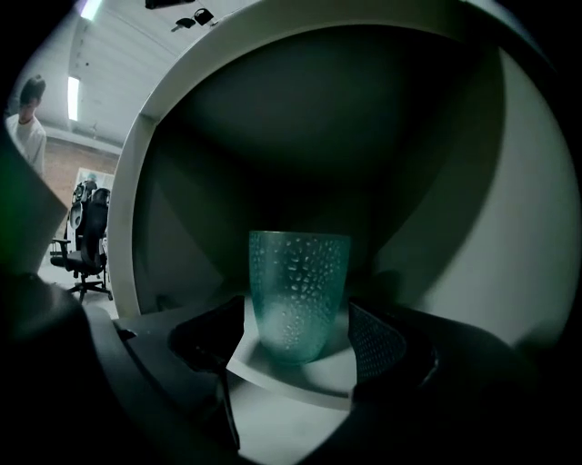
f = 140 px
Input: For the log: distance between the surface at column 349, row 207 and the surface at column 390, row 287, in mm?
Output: About 248 mm.
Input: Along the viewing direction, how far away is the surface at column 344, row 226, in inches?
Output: About 14.6 in.
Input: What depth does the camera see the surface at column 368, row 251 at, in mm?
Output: About 337 mm.
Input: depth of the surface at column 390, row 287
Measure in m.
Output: About 0.171 m.
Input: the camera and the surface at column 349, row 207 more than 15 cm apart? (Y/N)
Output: Y.
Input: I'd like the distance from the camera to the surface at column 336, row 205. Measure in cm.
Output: About 38.0 cm.
